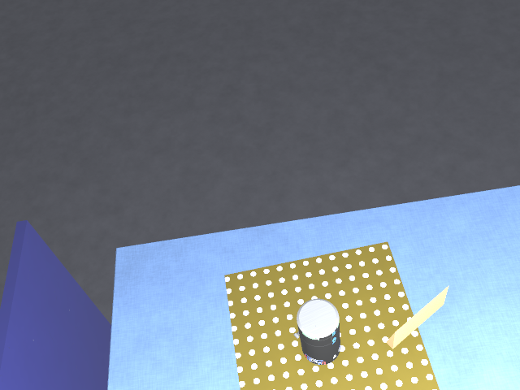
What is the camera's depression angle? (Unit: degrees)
53 deg
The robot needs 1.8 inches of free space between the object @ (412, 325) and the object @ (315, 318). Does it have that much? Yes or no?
yes
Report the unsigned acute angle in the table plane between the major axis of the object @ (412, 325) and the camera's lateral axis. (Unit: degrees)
38 deg
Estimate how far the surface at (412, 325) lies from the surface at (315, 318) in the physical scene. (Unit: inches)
7.2 inches
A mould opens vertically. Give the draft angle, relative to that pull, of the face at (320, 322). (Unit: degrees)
90 deg
